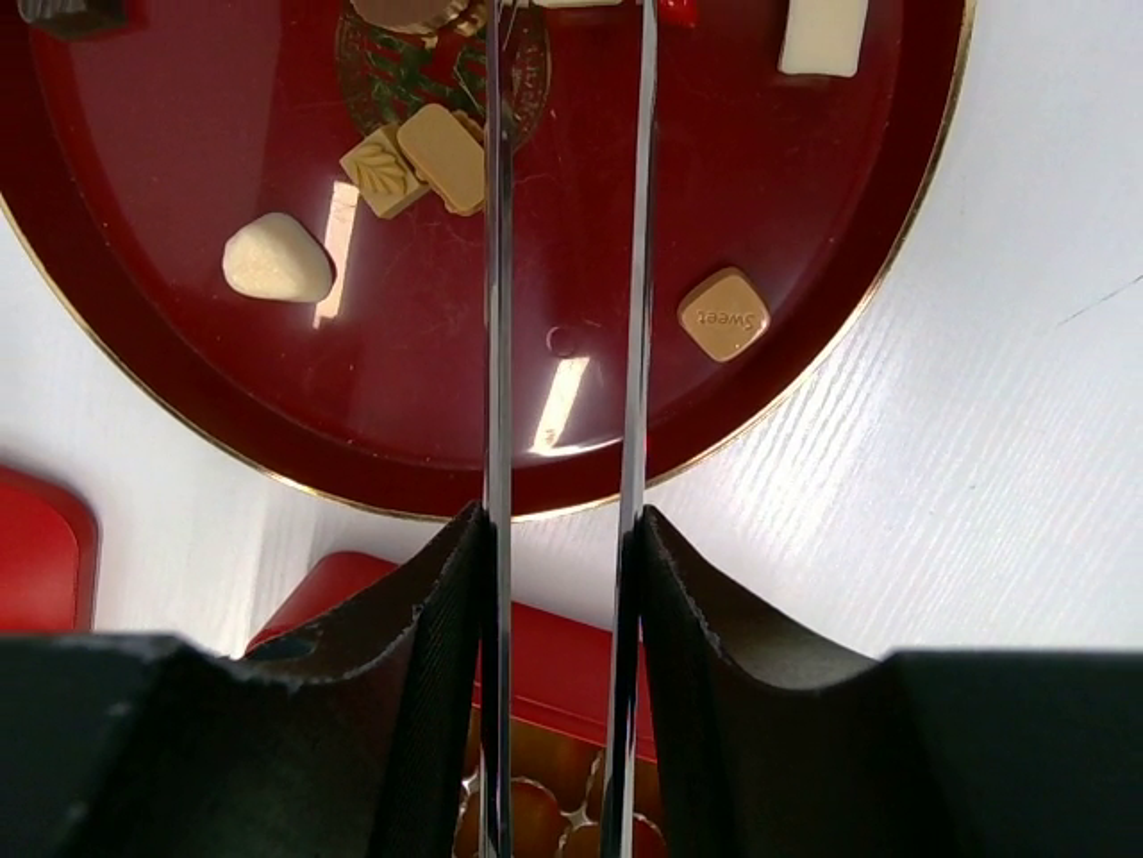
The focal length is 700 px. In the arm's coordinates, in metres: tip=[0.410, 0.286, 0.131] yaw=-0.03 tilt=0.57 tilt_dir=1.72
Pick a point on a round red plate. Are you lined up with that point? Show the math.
Round red plate: at (197, 120)
Where the gripper would land: (598, 386)
Offset right in the image ~ -0.137 m
Offset up in the image ~ 0.088 m
Image right, in the arm's axes = (cos(yaw), sin(yaw)) = (cos(-0.03), sin(-0.03)) = (1.000, -0.030)
Image up, in the arm's axes = (-sin(yaw), cos(yaw)) = (0.030, 1.000)
Move = offset right * image right + offset up * image up = -0.137 * (1.000, -0.030) + 0.088 * (0.030, 1.000) = (-0.134, 0.092) m
Target = tip + move = (0.410, 0.286) + (-0.134, 0.092) = (0.276, 0.378) m
Distance to move = sqrt((-0.134)**2 + 0.092**2) = 0.163 m
Lined up (within 0.02 m)? 0.163 >= 0.02, so no
